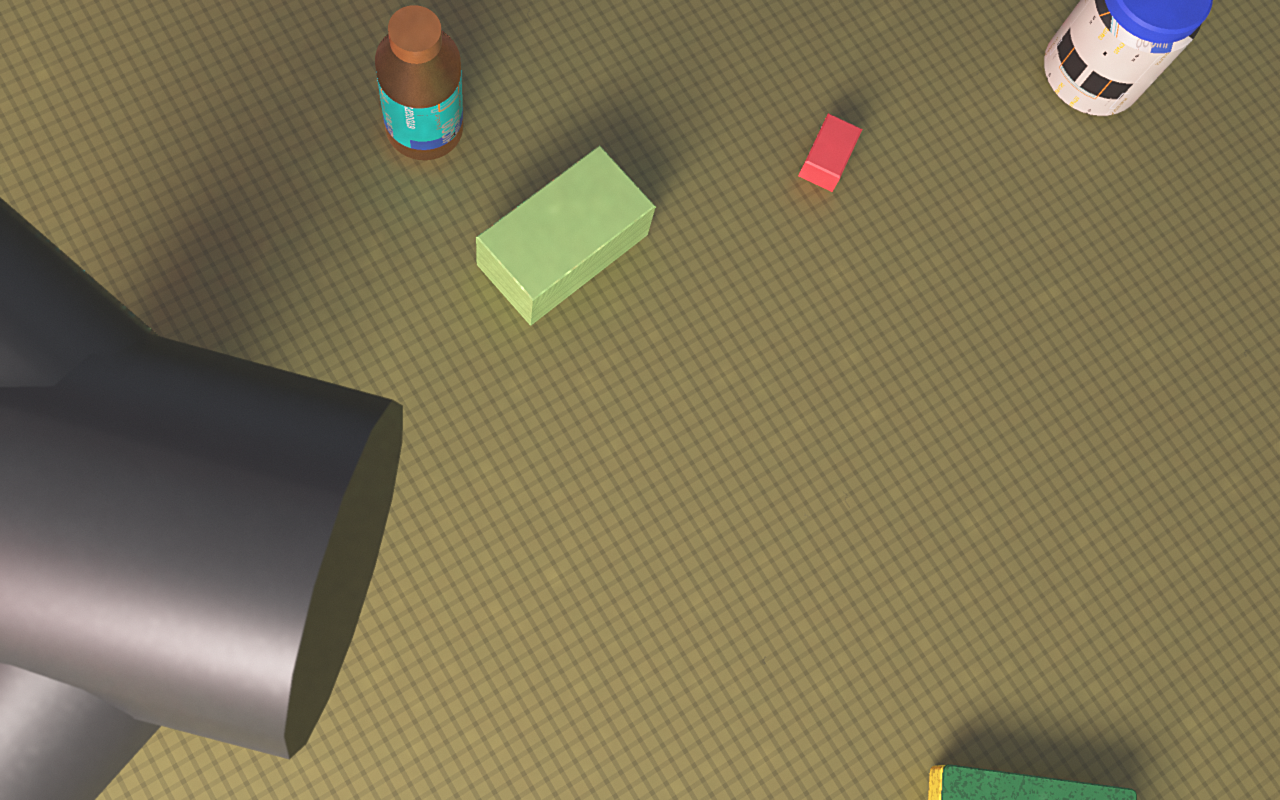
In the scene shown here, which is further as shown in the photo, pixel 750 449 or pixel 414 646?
pixel 750 449

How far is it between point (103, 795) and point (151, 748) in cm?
3.4

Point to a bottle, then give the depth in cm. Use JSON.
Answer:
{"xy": [420, 85], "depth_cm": 78.3}

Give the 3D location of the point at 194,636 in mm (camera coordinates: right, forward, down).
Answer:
(-103, 310, 55)

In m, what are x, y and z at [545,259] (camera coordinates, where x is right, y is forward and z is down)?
(-0.057, 0.807, -0.085)

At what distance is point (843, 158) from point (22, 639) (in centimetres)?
65.9

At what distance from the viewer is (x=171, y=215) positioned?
83.8 cm

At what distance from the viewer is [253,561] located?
1.011ft

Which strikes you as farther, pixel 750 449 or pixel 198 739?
pixel 750 449

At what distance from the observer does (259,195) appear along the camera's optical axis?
0.847 m

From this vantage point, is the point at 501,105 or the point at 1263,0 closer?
the point at 501,105

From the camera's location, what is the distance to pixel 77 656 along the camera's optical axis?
0.317 meters

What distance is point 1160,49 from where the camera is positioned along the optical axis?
2.771ft

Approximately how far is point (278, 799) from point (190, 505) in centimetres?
49.1

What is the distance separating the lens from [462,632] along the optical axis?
30.89 inches

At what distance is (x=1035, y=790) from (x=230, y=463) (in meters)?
0.591

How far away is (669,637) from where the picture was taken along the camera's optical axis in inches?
31.37

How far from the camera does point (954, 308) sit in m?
0.877
